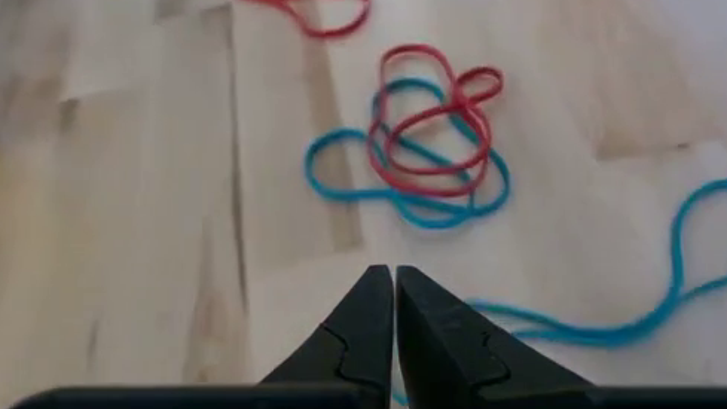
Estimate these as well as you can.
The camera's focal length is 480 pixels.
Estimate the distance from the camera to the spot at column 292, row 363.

~6.4 centimetres.

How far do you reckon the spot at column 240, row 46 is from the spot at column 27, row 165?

~10.9 centimetres.

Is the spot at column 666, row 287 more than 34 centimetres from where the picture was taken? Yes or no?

No.

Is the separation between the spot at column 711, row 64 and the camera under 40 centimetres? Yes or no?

Yes.

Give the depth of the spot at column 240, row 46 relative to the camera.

~22.8 centimetres.

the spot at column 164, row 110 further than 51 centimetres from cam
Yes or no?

No.

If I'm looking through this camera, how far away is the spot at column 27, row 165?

~20.7 centimetres.

